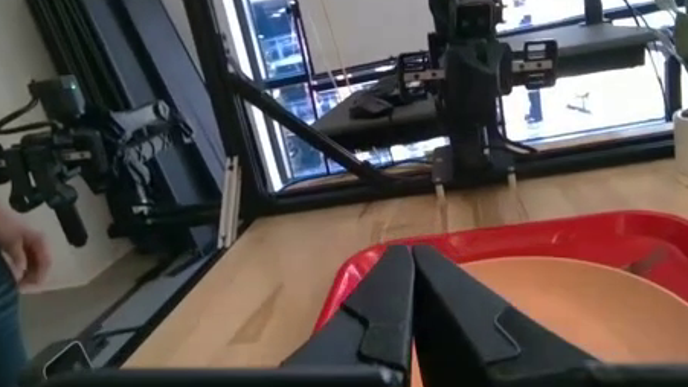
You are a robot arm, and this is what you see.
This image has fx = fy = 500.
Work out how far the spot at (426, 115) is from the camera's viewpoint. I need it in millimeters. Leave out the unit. 1022
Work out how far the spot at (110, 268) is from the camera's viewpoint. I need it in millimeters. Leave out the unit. 3225
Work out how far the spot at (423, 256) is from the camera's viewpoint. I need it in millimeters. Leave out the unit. 96
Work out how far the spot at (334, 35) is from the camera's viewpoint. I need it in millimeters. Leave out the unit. 3293
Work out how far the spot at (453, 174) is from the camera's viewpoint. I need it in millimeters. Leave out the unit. 744
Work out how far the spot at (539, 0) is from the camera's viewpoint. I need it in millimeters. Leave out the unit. 3163
